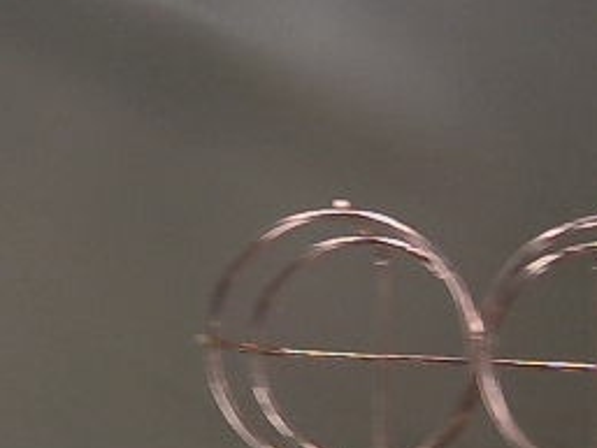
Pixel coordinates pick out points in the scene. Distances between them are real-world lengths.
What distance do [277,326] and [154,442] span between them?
92mm

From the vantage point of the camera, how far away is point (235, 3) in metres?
0.622

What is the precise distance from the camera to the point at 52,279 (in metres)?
0.606

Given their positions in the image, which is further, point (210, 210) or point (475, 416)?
point (210, 210)

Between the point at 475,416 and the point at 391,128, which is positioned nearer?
the point at 475,416

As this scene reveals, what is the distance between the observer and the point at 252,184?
0.598 m

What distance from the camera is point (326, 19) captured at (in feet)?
2.003

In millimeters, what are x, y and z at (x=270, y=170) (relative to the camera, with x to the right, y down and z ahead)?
(-15, -29, 598)

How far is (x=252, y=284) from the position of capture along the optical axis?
1.927ft

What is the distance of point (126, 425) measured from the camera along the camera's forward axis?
581 millimetres

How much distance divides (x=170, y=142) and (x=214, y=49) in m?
0.058

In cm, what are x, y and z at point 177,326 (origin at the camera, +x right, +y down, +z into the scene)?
(-6.6, 5.6, 58.8)

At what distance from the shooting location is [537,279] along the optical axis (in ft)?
1.837

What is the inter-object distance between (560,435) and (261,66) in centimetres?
25.8

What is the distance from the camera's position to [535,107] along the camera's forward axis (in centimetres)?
57.9

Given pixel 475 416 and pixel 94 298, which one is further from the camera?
pixel 94 298

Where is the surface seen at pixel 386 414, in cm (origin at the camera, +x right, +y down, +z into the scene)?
(4.6, 9.9, 55.4)

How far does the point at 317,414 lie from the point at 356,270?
0.080 m

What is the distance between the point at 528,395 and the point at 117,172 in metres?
0.257

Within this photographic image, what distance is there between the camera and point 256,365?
0.573 metres

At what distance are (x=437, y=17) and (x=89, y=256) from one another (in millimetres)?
232
